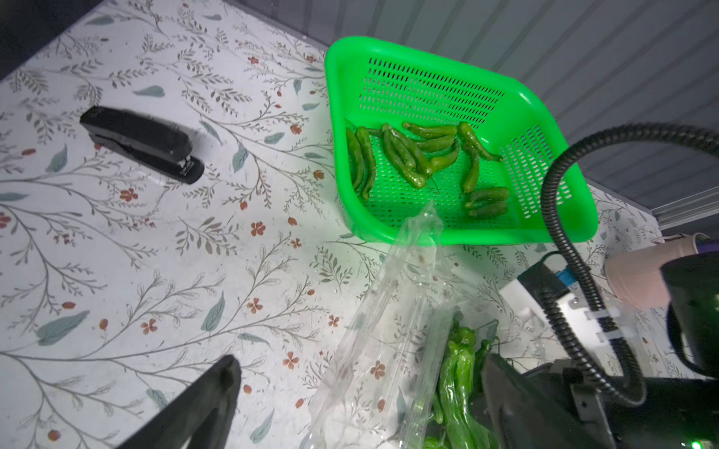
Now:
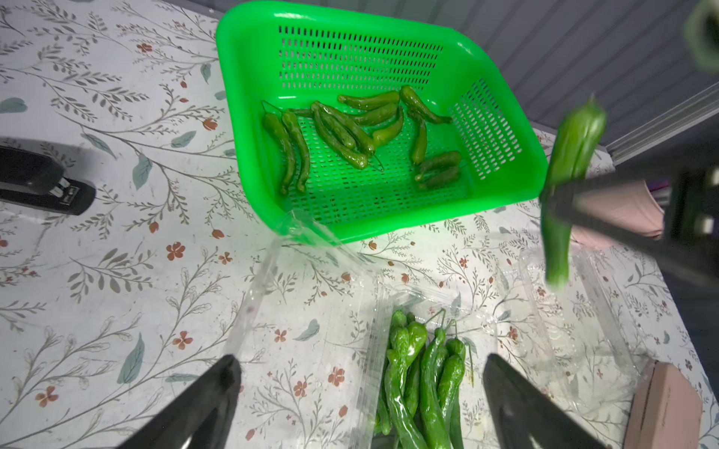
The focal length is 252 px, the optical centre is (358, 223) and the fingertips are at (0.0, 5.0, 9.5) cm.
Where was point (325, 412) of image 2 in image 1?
[365, 400]
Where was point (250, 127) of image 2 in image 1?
[345, 136]
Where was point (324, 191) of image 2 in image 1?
[382, 202]
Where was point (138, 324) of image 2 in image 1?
[222, 284]
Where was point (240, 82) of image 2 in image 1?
[339, 99]
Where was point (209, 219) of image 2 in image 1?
[286, 207]
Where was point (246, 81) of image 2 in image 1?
[342, 99]
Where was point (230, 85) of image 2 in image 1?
[333, 101]
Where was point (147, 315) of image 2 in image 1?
[230, 278]
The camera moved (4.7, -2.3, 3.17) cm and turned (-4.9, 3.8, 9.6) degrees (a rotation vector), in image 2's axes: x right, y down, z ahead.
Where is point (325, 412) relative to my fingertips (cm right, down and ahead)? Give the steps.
Same point in image 1: (365, 400)
Lens distortion: small
Without the rotation = (365, 400) rotated by (4.9, -3.8, -9.6) degrees = (374, 367)
Disparity in x = 374 - 325 = 49 px
Pixels from centre = 374 - 358 = 16 px
Depth = (focal length * move right - pixels from centre * move ahead) / disparity = (252 * 4.7 - 16 * 3.17) / 49 = (1184.4 - 50.72) / 49 = 1133.68 / 49 = 23.1 cm
Right of the camera ~ -3.1 cm
Down from the camera ~ 16.2 cm
From the fingertips = (right, down, depth) - fingertips = (-3.1, 16.2, 23.1) - (0.0, 5.0, 9.5) = (-3.1, 11.2, 13.6) cm
Between the fingers? no
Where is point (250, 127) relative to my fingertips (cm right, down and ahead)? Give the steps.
Same point in image 1: (345, 136)
Lens distortion: small
Without the rotation = (345, 136) rotated by (4.9, -3.8, -9.6) degrees = (311, 115)
Disparity in x = 311 - 250 = 61 px
Pixels from centre = 311 - 358 = -47 px
Depth = (focal length * move right - pixels from centre * move ahead) / disparity = (252 * 4.7 - (-47) * 3.17) / 61 = (1184.4 - (-148.99)) / 61 = 1333.39 / 61 = 21.9 cm
Right of the camera ~ -9.4 cm
Down from the camera ~ -7.8 cm
From the fingertips = (right, down, depth) - fingertips = (-9.4, -7.8, 21.9) - (0.0, 5.0, 9.5) = (-9.4, -12.8, 12.4) cm
Between the fingers? no
